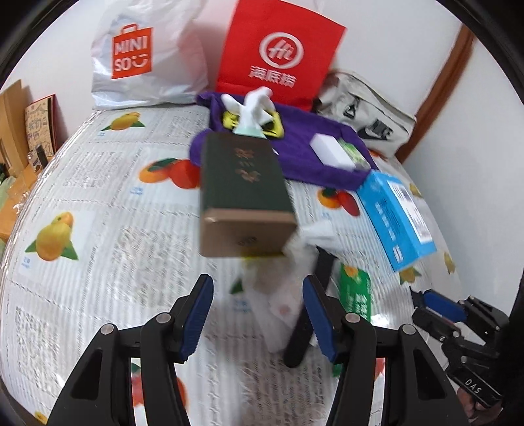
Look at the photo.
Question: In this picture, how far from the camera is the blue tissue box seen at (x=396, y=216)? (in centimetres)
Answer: Approximately 24.3 centimetres.

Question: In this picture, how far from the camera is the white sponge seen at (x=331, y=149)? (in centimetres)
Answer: Approximately 31.3 centimetres.

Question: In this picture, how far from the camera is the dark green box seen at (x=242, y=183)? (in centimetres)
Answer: Approximately 16.6 centimetres.

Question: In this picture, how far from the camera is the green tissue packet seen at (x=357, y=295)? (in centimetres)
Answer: Approximately 19.6 centimetres.

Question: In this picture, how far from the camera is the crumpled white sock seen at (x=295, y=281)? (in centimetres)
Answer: Approximately 19.8 centimetres.

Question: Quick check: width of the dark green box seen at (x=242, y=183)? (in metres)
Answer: 0.076 metres wide.

